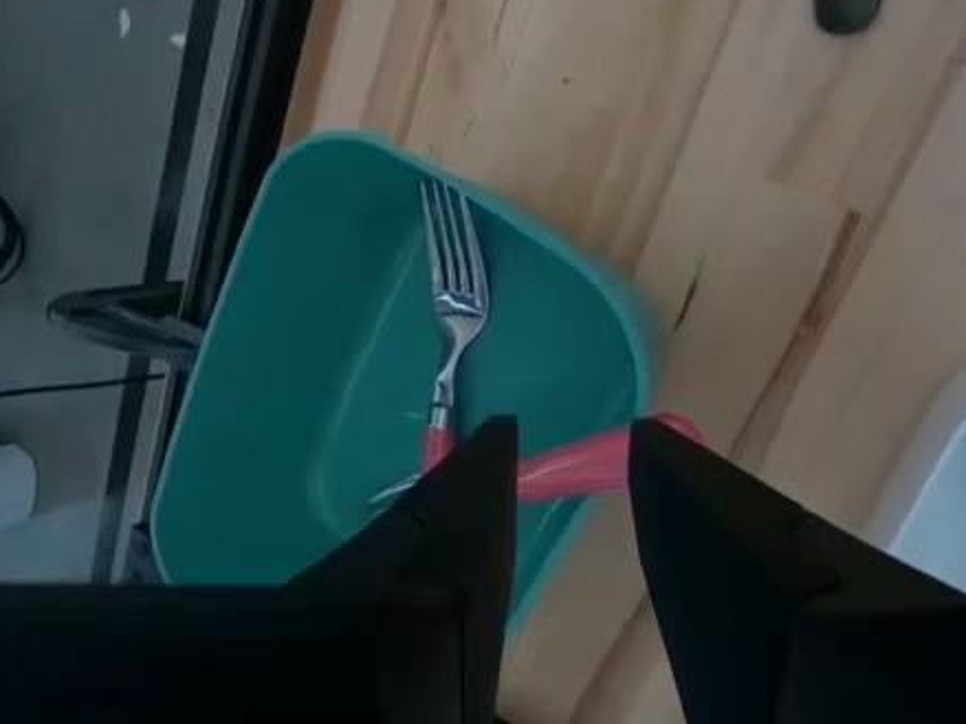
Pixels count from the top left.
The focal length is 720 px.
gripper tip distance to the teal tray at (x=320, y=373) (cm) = 22.3
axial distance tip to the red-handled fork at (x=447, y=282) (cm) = 18.6
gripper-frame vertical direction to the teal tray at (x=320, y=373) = down
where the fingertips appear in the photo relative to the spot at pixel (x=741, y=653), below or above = above
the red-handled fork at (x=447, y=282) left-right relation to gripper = left
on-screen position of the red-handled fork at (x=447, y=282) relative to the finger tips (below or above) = above
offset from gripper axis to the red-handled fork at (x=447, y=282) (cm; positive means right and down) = -4.1, 2.5
